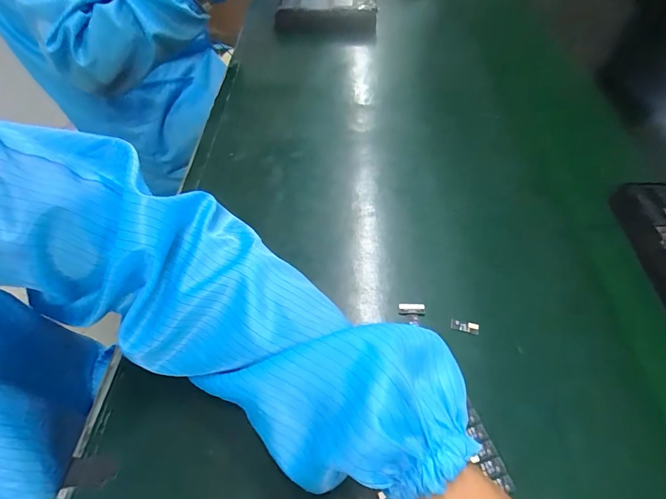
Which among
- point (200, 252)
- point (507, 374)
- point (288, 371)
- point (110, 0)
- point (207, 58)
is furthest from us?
point (207, 58)

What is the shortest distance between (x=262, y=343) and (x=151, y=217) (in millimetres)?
95

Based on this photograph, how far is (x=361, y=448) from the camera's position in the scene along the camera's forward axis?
0.156 meters

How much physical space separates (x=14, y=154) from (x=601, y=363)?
389mm

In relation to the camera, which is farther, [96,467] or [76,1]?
[76,1]

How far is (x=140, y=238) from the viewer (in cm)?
20.5

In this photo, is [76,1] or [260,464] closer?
[260,464]

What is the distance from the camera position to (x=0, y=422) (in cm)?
19.0

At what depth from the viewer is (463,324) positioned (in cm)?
28.3

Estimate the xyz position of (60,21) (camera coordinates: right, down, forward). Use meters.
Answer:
(-0.323, -0.270, 0.443)

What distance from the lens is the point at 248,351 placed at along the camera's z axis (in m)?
0.203

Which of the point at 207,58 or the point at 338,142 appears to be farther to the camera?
the point at 207,58

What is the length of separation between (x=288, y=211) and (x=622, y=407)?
0.308 meters

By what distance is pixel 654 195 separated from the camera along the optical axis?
33.3 centimetres

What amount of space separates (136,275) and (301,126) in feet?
0.908

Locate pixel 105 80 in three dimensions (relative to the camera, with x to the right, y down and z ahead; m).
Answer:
(-0.309, -0.229, 0.508)

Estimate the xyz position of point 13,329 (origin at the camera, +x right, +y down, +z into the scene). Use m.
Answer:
(-0.199, 0.050, 0.233)

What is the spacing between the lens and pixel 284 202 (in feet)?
1.239

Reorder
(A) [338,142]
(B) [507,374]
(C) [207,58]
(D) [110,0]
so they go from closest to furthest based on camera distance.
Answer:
(B) [507,374], (A) [338,142], (D) [110,0], (C) [207,58]

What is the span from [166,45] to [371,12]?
302 mm

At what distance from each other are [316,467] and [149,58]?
1.717ft

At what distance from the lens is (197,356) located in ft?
0.744

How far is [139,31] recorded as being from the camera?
464 mm
